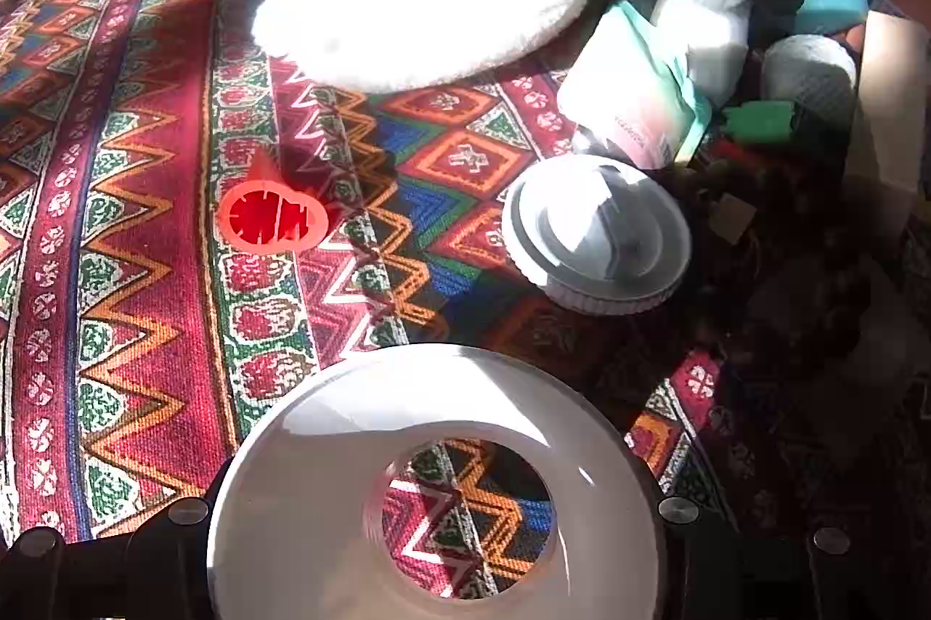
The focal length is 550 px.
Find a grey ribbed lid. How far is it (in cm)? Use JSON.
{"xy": [598, 237], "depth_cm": 16.3}
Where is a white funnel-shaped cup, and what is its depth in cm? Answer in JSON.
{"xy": [434, 527], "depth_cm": 12.9}
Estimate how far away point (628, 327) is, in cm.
16.9
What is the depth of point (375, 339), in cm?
15.9
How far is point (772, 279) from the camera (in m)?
0.18
